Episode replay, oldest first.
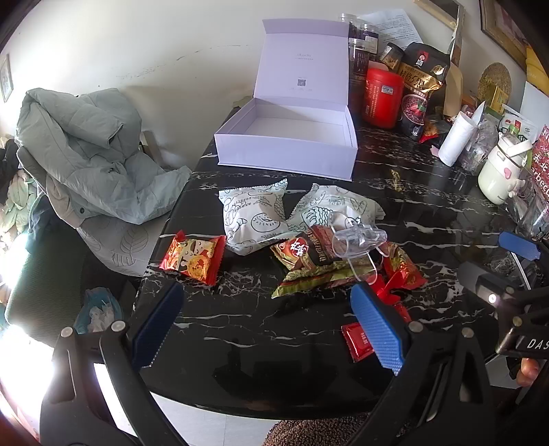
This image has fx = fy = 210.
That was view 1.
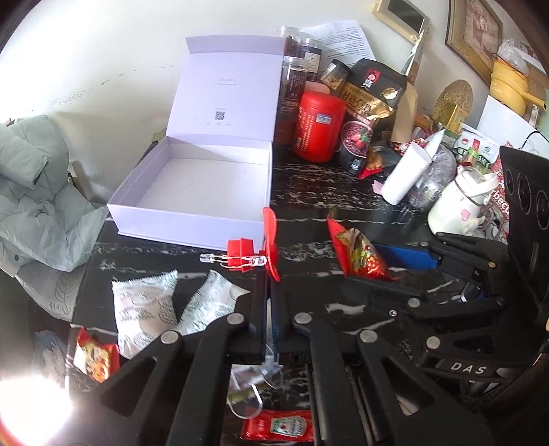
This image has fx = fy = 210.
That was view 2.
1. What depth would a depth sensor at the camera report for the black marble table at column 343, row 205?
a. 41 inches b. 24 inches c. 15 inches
c.
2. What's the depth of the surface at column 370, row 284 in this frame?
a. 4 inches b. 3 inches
a.
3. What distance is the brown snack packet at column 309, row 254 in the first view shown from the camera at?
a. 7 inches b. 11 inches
a.
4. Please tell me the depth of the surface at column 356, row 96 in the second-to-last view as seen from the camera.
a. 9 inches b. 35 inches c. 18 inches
c.
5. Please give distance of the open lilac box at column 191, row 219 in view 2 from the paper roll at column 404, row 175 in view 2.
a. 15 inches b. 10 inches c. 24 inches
a.
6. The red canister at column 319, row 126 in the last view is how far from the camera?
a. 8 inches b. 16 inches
b.
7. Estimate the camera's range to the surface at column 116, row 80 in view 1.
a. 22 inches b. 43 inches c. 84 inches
a.
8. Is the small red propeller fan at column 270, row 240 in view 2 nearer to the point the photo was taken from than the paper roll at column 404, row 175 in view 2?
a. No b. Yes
b.
